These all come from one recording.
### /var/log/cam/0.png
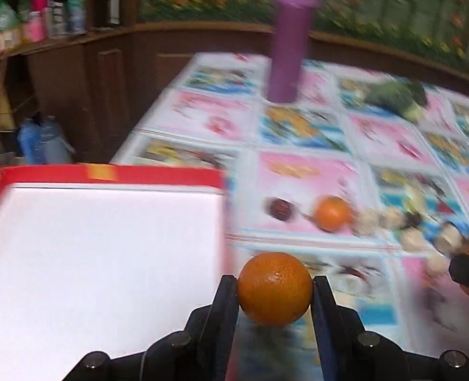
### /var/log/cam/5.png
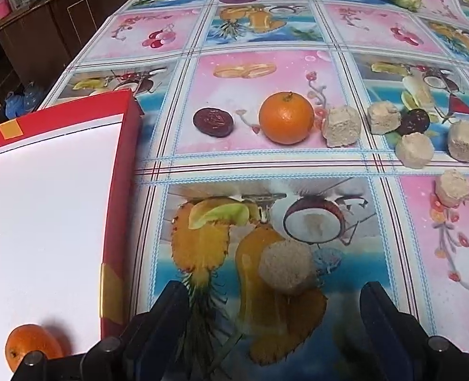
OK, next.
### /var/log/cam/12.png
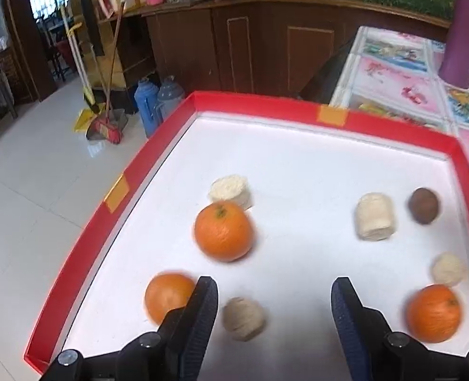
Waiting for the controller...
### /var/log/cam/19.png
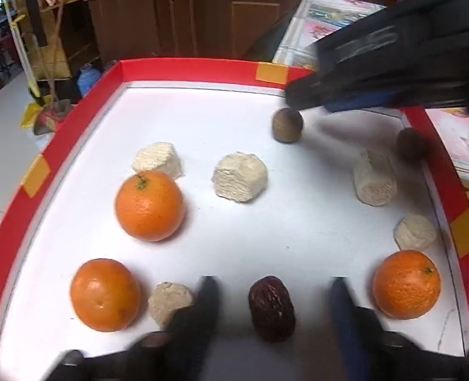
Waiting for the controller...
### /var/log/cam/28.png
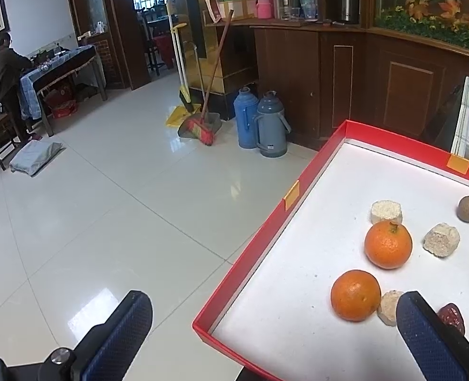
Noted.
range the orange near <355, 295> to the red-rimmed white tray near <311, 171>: 12.5 centimetres.
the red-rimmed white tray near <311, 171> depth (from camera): 25.0 centimetres.
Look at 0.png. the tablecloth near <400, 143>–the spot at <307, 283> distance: 39.8 centimetres.
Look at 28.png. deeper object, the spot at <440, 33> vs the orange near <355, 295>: The spot at <440, 33>.
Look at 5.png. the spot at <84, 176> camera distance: 18.4 centimetres.
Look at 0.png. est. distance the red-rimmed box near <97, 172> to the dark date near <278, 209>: 18.5 centimetres.
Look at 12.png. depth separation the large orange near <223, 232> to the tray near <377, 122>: 7.8 centimetres.
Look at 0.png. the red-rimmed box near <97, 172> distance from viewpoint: 27.2 centimetres.
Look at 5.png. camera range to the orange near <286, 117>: 17.1 centimetres.
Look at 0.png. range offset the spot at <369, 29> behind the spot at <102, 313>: 95.4 centimetres.
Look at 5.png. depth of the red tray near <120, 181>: 15.8 centimetres.
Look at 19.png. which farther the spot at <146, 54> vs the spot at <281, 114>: The spot at <146, 54>.
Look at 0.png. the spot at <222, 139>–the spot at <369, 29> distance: 122.4 centimetres.
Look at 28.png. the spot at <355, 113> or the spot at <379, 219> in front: The spot at <379, 219>.
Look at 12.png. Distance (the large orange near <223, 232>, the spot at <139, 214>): 8.2 centimetres.
